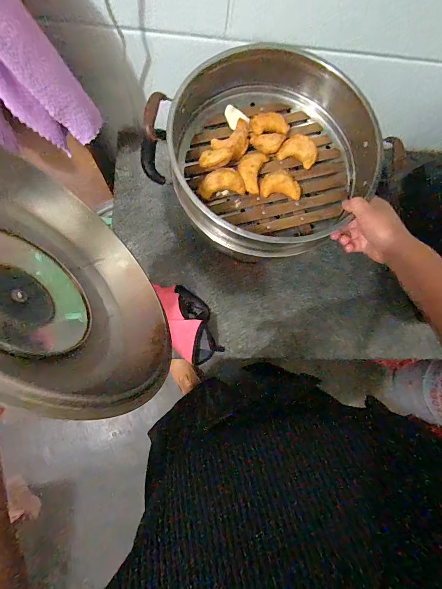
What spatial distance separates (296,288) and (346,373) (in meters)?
0.223

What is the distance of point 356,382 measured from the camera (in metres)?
0.645

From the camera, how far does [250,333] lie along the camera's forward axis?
0.700 metres

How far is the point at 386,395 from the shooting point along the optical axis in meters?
0.610

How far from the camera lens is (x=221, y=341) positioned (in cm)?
68.0

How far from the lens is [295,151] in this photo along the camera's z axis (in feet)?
1.662

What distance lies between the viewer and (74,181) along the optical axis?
802 mm

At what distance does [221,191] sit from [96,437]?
1258 mm

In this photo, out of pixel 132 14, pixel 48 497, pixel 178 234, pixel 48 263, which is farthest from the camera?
pixel 48 497

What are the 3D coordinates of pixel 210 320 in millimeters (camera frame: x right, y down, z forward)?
(-24, 60, 680)

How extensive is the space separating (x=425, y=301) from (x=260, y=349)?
370 mm

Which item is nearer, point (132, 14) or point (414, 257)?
point (414, 257)

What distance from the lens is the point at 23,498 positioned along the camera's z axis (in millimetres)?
1137

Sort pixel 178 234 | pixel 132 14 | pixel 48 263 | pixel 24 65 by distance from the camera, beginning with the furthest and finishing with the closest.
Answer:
1. pixel 178 234
2. pixel 132 14
3. pixel 24 65
4. pixel 48 263

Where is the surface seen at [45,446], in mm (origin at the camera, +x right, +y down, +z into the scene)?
(-730, 633, 1214)

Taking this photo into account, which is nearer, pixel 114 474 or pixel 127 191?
pixel 127 191

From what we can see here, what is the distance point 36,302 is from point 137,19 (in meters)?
0.517

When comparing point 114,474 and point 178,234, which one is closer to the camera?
point 178,234

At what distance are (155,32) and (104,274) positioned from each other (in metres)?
0.458

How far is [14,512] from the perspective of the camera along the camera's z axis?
1.102 metres

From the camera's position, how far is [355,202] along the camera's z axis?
1.420 feet

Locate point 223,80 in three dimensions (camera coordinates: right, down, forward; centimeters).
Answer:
(0.4, -38.1, 51.9)

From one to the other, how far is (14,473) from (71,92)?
1.337 m
